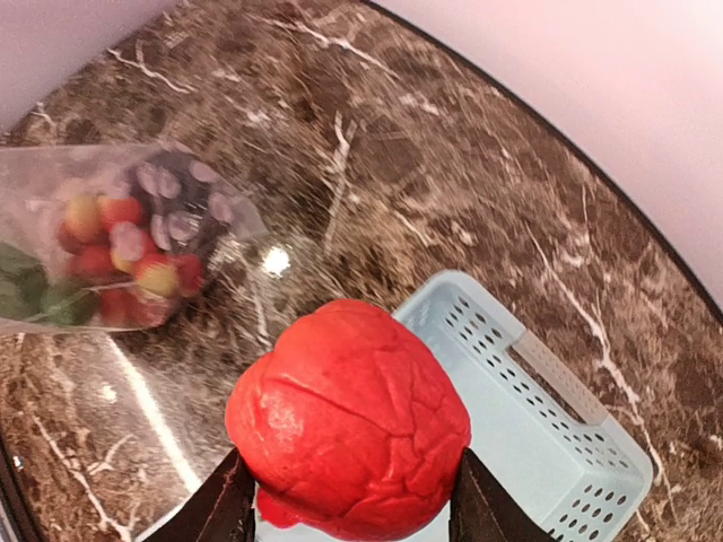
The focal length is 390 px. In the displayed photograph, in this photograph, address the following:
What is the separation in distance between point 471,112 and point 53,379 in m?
0.54

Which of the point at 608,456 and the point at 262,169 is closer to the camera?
the point at 608,456

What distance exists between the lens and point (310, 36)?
17.91 inches

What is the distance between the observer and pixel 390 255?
13.13 inches

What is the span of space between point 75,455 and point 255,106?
1.397 ft

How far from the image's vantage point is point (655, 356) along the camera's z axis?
0.28 m

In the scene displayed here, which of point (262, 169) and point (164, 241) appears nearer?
point (164, 241)

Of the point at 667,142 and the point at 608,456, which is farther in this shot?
the point at 667,142

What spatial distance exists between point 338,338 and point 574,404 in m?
0.20

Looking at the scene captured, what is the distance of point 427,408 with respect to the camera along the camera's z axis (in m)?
0.08

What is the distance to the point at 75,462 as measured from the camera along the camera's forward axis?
0.924 ft

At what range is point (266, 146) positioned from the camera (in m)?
0.39

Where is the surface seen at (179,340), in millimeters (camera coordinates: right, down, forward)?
(-154, 61, 320)

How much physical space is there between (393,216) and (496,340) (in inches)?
6.09

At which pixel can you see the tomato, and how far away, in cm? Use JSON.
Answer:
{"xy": [351, 419], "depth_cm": 7.1}

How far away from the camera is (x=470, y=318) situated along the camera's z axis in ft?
0.82

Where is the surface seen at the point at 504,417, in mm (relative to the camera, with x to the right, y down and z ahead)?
(120, 114, 273)

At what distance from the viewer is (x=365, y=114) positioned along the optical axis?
393 millimetres
